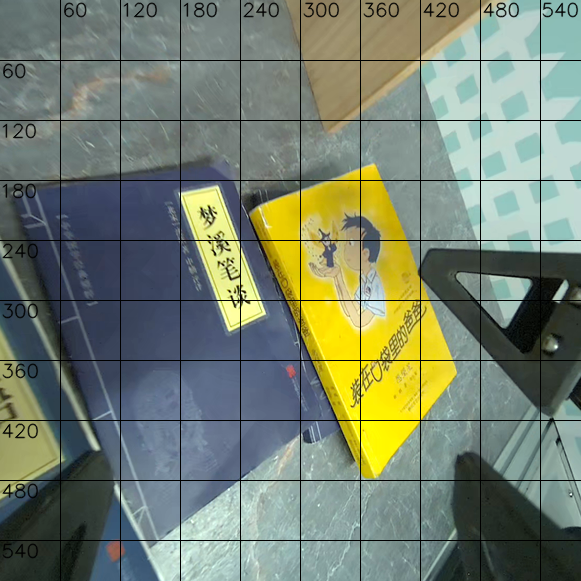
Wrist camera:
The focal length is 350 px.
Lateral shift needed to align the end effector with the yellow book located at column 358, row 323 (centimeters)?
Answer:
right by 6.7 cm
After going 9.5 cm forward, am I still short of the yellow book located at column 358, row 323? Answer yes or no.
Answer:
yes
